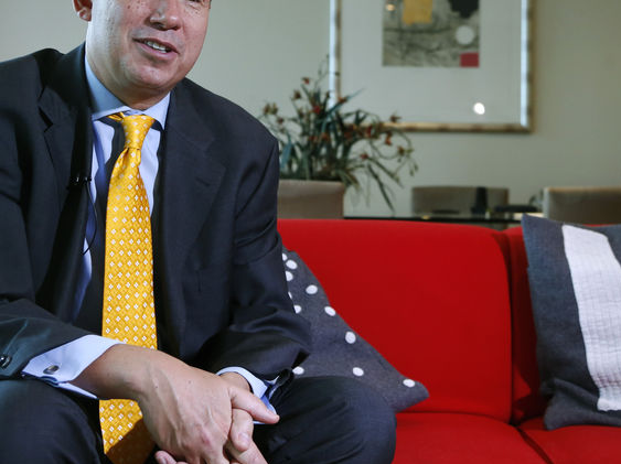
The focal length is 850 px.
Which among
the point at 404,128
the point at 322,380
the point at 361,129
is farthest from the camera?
the point at 404,128

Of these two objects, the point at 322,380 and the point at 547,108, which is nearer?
the point at 322,380

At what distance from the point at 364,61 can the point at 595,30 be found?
148cm

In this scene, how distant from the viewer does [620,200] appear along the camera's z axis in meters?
3.31

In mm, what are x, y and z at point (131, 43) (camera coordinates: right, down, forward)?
(-286, -301, 1345)

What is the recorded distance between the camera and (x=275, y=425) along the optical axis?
125 cm

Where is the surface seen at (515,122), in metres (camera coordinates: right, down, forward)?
(1.31, -0.70, 5.46)

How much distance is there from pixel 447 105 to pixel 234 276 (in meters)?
4.26

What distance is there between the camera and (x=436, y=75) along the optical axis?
17.9 ft

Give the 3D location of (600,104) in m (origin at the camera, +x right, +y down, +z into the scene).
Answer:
(1.86, -0.82, 5.48)

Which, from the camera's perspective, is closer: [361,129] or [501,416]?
[501,416]

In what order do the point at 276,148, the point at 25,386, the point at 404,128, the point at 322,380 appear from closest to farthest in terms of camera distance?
the point at 25,386 < the point at 322,380 < the point at 276,148 < the point at 404,128

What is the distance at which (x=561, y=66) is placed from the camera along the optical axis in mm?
5456

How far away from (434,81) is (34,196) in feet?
14.6

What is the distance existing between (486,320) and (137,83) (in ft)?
2.91

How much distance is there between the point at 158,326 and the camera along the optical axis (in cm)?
135

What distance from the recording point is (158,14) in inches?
53.1

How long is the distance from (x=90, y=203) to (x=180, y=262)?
0.17 meters

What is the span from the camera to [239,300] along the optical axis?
141 cm

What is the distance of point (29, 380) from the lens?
1094 mm

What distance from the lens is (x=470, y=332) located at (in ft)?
5.84

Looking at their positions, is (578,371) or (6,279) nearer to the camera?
(6,279)

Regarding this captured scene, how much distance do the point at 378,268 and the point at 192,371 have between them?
743mm
